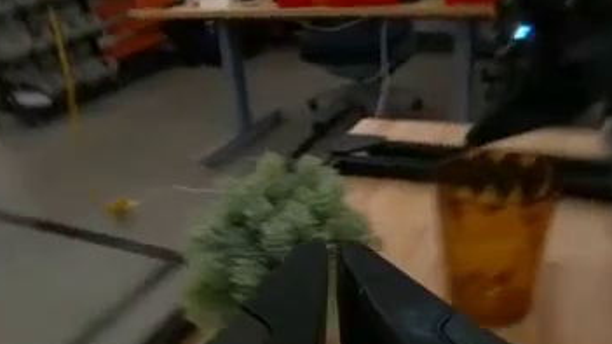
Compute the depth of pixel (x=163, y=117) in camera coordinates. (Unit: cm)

Roughly 362.4 cm

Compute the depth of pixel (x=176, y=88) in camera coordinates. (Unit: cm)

Roughly 418.0 cm

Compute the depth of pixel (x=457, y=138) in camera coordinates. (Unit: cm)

Roughly 73.1 cm

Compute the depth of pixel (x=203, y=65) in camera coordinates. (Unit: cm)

Roughly 459.0 cm

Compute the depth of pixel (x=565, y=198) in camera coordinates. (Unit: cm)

Roughly 58.5 cm

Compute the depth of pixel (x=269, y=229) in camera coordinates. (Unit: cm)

Roughly 34.8 cm

